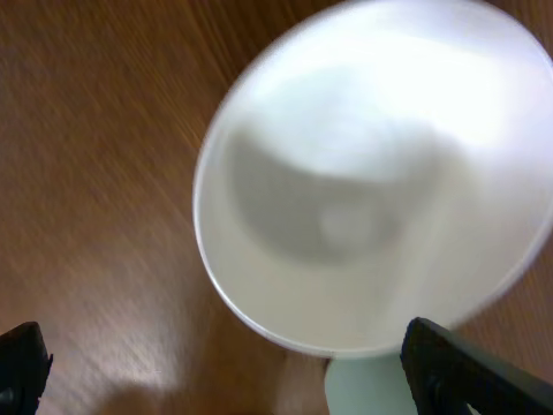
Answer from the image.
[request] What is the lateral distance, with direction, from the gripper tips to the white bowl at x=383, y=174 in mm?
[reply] right: 67
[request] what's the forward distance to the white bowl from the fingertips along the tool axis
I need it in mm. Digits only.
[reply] 81
